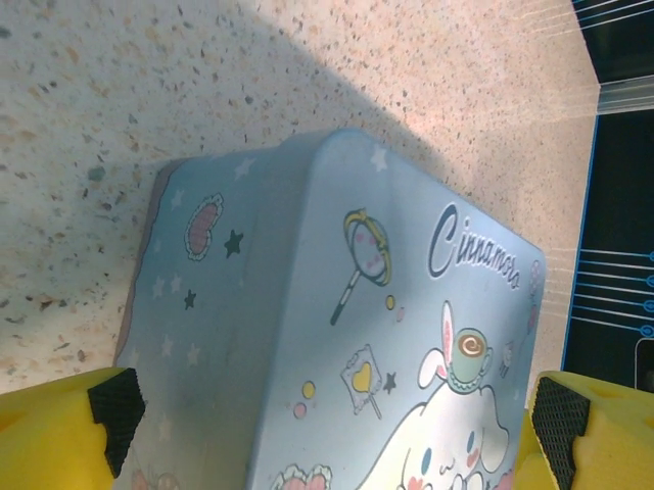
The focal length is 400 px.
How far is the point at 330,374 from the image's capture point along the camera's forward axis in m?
0.085

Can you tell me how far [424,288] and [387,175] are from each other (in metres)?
0.036

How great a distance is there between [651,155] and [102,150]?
30.07 inches

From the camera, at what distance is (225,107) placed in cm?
14.5

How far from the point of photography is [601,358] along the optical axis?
605 millimetres

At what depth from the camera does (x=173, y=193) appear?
4.65 inches

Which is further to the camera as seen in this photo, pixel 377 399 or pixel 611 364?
pixel 611 364

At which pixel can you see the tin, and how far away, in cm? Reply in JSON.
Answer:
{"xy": [337, 306], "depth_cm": 8.5}

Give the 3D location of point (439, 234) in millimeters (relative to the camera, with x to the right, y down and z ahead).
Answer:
(32, -3, 114)

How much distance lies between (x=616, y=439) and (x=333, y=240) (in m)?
0.061

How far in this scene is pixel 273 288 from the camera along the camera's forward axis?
77mm

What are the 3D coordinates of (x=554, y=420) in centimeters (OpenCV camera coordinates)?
(5.0, 3.8, 8.6)

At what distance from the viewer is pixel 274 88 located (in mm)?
161

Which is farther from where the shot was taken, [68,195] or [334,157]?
[68,195]

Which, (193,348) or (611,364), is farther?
(611,364)

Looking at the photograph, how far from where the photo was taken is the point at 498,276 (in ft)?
0.495

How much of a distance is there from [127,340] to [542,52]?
0.455 metres

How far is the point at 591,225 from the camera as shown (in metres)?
0.649
